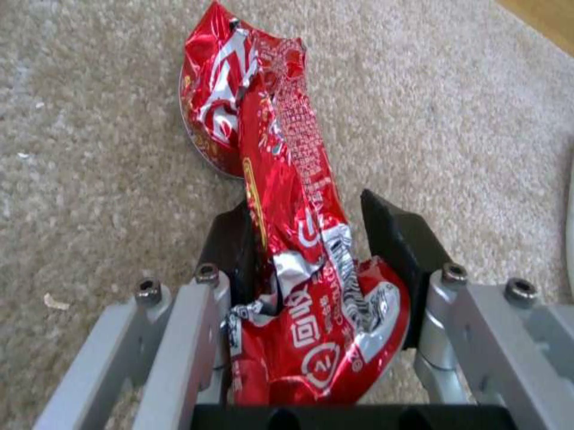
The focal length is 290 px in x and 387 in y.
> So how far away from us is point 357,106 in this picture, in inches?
It's 7.2 in away.
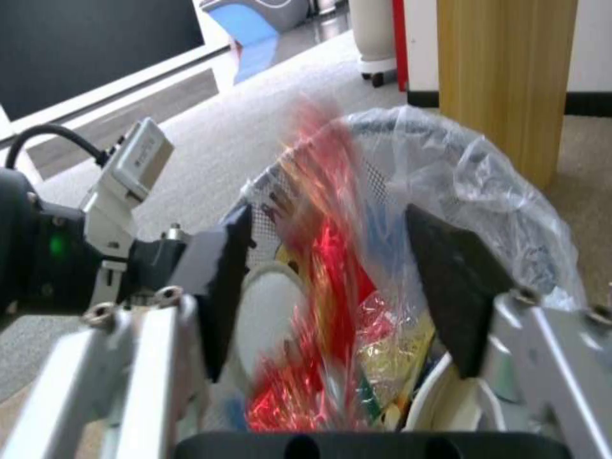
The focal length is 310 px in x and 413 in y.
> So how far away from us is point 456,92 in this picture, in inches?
It's 18.9 in away.
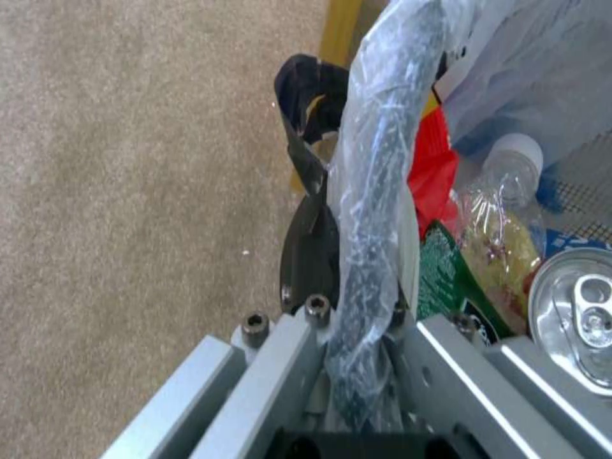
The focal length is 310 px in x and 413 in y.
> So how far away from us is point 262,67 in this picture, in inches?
It's 20.3 in away.
